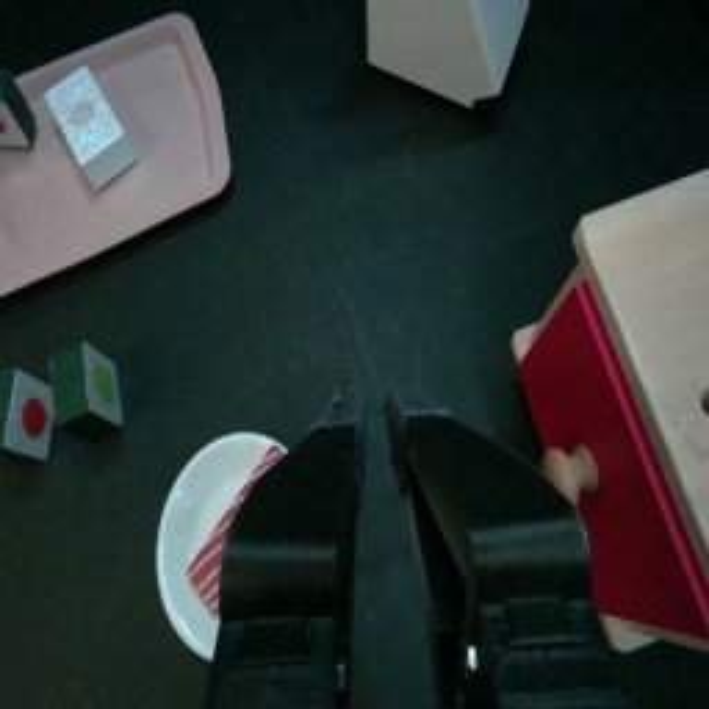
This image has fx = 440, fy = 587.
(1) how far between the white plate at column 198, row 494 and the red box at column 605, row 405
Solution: approx 9.3 inches
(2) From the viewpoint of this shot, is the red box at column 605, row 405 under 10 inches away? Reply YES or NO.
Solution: YES.
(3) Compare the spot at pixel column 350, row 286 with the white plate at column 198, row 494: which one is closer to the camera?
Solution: I'd say the white plate at column 198, row 494.
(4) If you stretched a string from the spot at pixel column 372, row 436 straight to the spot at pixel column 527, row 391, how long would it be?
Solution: It comes to 4.1 inches.
